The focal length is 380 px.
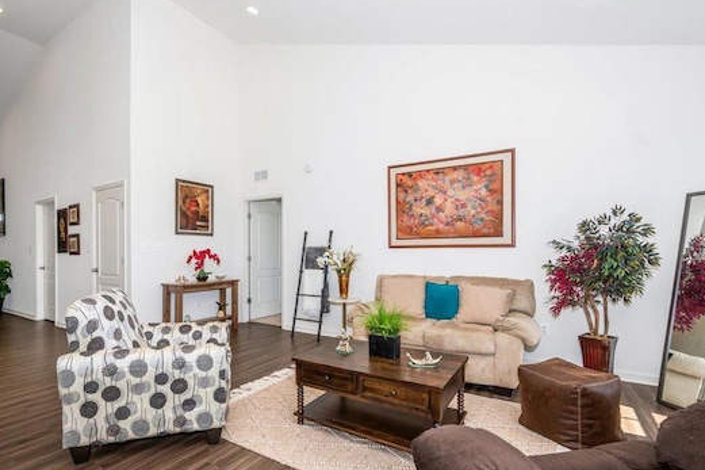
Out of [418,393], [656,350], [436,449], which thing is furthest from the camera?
[656,350]

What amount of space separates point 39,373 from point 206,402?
102 inches

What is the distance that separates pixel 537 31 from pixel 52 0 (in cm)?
650

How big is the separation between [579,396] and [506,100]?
10.3 feet

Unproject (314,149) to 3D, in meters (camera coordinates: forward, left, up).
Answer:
(5.49, 0.56, 1.23)

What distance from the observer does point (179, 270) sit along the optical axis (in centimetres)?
531

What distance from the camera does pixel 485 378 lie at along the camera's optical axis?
3.26 meters

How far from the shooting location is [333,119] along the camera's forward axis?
17.5 ft

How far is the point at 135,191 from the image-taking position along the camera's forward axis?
479 cm

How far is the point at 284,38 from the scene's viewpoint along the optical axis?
5.48 meters

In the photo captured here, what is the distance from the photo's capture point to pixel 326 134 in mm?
5396

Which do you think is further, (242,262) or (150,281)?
(242,262)

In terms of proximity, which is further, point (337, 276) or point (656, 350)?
point (337, 276)

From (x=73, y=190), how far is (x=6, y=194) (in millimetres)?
3059

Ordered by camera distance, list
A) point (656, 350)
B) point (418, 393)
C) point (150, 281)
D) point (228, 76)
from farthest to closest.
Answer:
1. point (228, 76)
2. point (150, 281)
3. point (656, 350)
4. point (418, 393)

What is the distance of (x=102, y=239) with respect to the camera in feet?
17.1

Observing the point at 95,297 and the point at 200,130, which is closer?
the point at 95,297

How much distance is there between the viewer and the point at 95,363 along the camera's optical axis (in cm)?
201

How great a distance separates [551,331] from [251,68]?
567 cm

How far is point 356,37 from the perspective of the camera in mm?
4883

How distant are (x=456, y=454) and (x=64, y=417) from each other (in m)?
2.19

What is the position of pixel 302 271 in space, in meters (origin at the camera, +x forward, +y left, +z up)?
(5.49, 0.75, -0.55)

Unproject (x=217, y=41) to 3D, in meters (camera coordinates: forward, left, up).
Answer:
(5.91, 2.13, 3.01)
